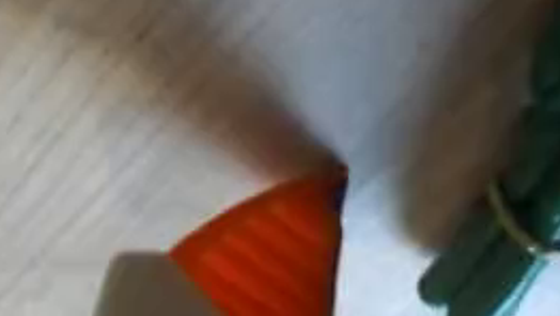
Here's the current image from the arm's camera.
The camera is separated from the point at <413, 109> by 6.5 in.
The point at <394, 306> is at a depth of 8.4 in.
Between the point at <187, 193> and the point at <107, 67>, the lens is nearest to the point at <107, 67>.
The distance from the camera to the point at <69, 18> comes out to 5.9 in.
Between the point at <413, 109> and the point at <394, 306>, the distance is 2.8 in.
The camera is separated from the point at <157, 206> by 7.2 in.
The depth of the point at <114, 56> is 6.1 in.
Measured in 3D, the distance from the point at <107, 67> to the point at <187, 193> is 1.5 in.
